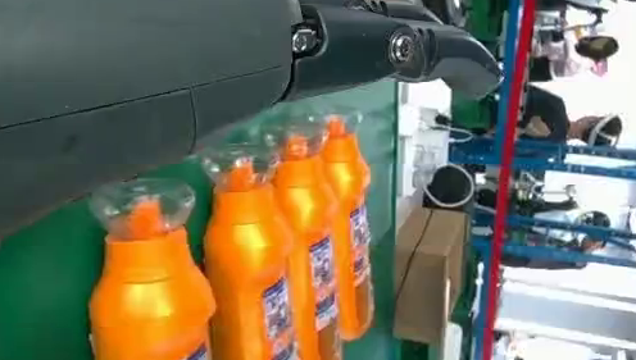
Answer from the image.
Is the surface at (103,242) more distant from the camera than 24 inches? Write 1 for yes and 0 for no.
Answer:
0
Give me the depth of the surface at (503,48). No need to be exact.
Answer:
103 inches
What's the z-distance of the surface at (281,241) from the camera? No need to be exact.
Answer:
19 inches
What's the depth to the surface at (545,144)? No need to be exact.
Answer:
117 inches
